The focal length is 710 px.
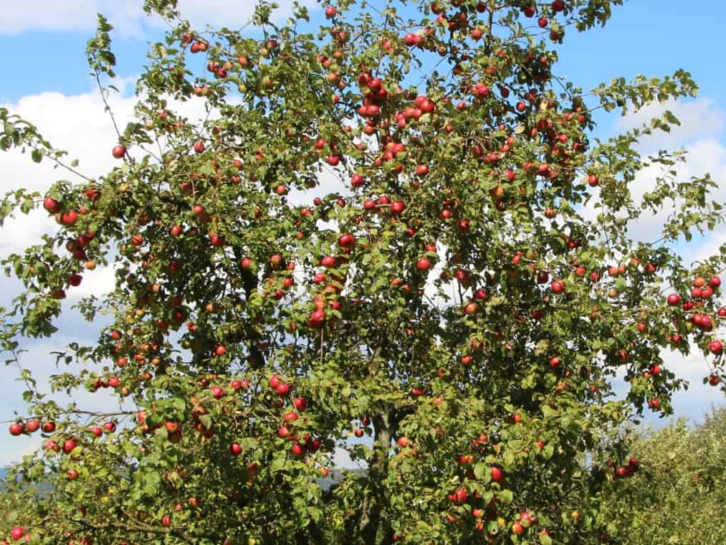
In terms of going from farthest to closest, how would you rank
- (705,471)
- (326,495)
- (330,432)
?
(705,471), (326,495), (330,432)

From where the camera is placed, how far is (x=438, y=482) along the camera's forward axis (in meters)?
7.07

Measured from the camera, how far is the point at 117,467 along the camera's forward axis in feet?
26.6

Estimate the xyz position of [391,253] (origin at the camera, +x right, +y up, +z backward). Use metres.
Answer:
(0.30, 0.20, -7.41)

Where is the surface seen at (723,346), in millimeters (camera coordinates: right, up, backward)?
(3704, -755, -7280)

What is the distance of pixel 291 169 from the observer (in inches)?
329

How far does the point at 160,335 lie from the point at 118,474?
68.7 inches

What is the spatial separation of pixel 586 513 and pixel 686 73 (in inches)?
190

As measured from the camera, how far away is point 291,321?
693cm

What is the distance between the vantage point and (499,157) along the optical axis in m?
7.63

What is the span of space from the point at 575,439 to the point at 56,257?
5188 mm

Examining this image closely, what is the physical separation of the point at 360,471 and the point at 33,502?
3.41 meters

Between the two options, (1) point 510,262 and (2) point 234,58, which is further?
(2) point 234,58

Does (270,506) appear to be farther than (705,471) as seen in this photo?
No

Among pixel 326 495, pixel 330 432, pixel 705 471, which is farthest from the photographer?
pixel 705 471

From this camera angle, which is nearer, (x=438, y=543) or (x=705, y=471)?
(x=438, y=543)

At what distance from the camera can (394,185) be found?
309 inches

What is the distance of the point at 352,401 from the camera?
6.36m

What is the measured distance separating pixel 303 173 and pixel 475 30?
2706 millimetres

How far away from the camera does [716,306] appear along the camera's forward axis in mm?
7471

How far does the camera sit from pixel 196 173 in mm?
7563

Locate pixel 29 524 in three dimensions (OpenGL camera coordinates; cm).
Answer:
(-336, -254, -717)

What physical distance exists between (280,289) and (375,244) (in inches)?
44.9
